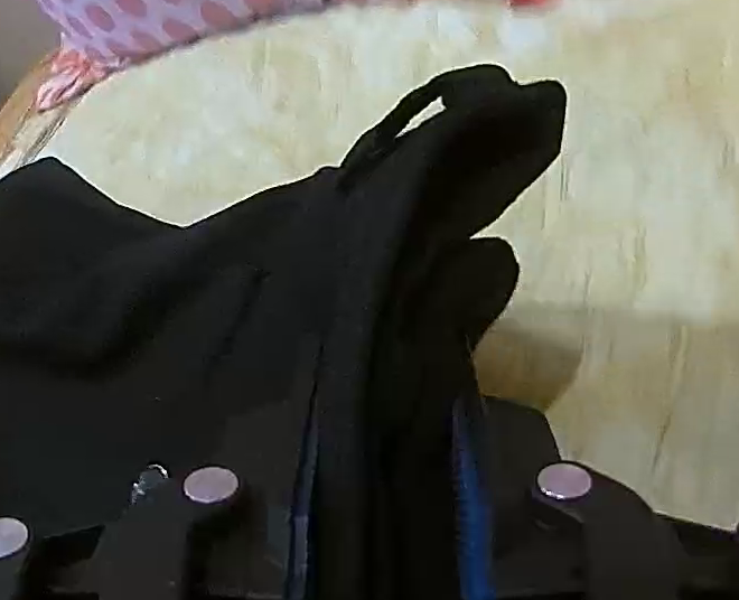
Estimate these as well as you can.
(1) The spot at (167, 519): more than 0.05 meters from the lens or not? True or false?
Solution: true
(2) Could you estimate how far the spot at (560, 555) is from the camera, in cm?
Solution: Looks like 7.5 centimeters.
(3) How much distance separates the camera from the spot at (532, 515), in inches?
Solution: Roughly 3.2 inches.
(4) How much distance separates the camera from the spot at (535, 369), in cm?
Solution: 17.8 centimeters from the camera.
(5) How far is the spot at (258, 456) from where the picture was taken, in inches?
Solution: Roughly 3.6 inches.
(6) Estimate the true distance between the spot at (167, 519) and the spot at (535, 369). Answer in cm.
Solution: 12.2 centimeters
